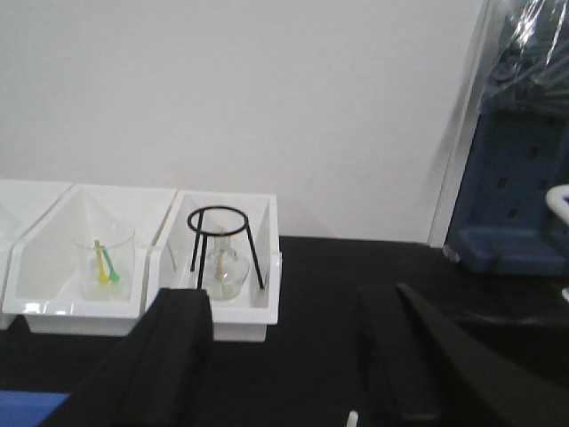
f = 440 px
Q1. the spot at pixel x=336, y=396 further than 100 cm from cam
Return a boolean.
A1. False

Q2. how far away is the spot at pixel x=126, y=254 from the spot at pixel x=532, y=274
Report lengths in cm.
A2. I get 62.5 cm.

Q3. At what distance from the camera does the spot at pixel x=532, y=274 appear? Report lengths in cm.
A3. 71.4 cm, roughly.

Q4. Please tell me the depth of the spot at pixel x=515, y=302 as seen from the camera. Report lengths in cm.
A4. The camera is 67.5 cm from the spot at pixel x=515, y=302.

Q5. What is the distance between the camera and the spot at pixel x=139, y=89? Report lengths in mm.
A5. 684 mm, roughly.

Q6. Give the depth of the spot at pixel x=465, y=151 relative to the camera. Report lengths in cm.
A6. Somewhere near 72.5 cm.

